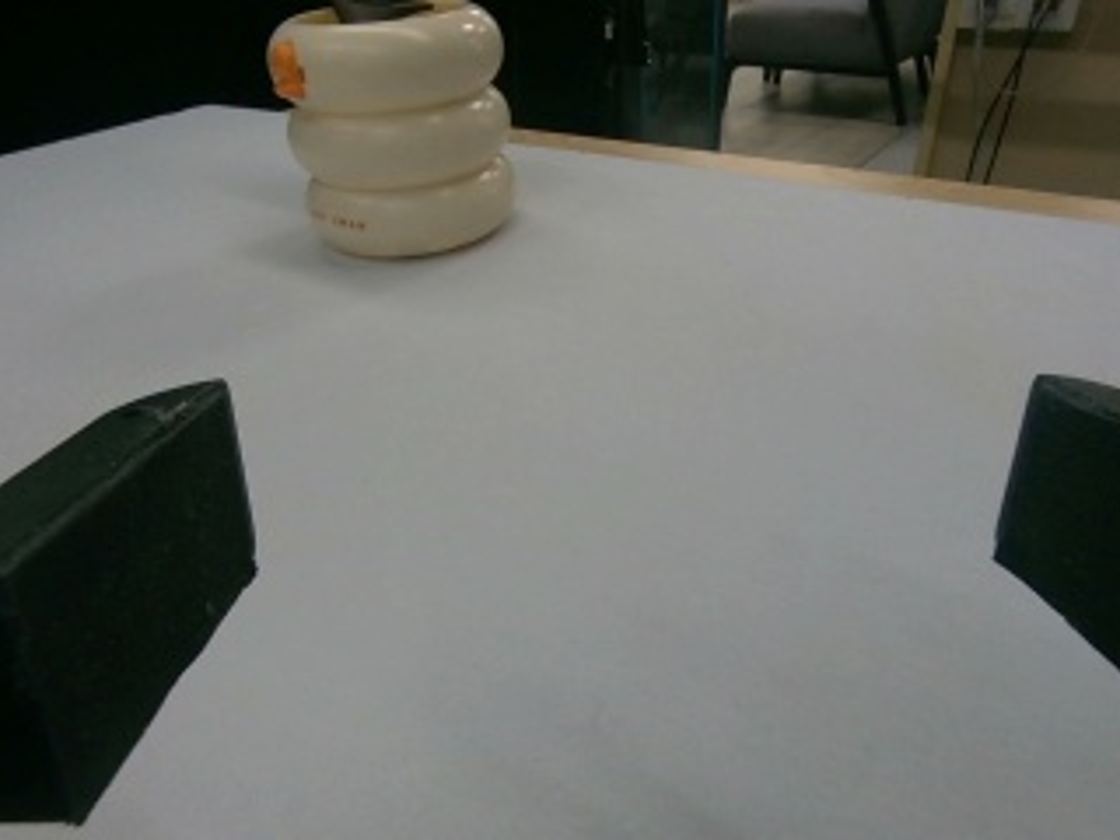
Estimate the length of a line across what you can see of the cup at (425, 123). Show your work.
True size ≈ 9.8 cm
Edge pixels: (288, 137), (508, 116)
Apparent size = √((508 − 288)² + (137 − 116)²) = 221 px
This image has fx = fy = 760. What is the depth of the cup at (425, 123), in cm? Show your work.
Depth = focal length × true size ÷ apparent size = 760 × 9.8 ÷ 221 = 33.7 cm
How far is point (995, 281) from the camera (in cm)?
30.4
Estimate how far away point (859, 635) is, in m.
0.167
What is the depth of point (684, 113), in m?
1.983
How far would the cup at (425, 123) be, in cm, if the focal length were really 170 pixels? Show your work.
Depth = focal length × true size ÷ apparent size = 170 × 9.8 ÷ 221 = 7.5 cm
